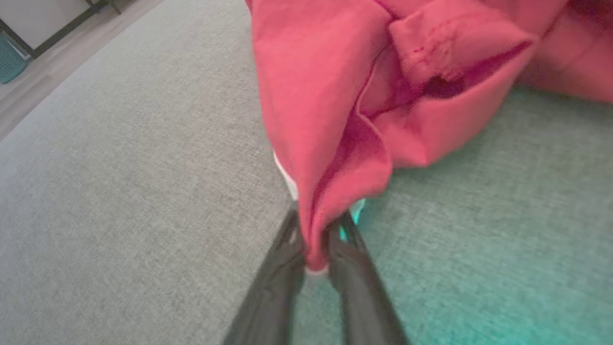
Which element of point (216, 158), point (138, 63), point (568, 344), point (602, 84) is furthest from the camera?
point (138, 63)

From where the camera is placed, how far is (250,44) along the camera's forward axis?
19.9cm

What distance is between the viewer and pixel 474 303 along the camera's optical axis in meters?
0.077

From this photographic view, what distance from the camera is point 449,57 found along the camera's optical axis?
8.6 centimetres

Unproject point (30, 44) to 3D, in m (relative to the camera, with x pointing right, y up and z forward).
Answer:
(-1.595, 0.738, 1.663)

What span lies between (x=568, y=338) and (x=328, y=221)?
0.067m

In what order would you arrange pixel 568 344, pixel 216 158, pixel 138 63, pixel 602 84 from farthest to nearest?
pixel 138 63, pixel 216 158, pixel 602 84, pixel 568 344

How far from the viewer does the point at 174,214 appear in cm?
13.6

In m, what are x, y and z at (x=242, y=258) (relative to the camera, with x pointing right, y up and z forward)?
(-0.025, -0.033, 0.111)

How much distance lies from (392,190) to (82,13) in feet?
8.023

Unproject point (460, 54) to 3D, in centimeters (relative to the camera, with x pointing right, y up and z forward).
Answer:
(4.5, 3.5, 8.4)

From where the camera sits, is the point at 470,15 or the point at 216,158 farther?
the point at 216,158

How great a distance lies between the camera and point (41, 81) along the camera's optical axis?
1.470 m

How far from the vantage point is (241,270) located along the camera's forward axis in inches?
4.27

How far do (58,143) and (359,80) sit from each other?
9.53 inches

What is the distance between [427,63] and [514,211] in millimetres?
53

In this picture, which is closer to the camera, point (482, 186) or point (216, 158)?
point (482, 186)

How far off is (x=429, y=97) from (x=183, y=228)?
113 millimetres

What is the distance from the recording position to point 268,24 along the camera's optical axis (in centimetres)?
10.9

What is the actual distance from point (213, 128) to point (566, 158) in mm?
153

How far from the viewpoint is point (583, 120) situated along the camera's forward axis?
0.308 ft

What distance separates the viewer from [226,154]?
0.476 ft
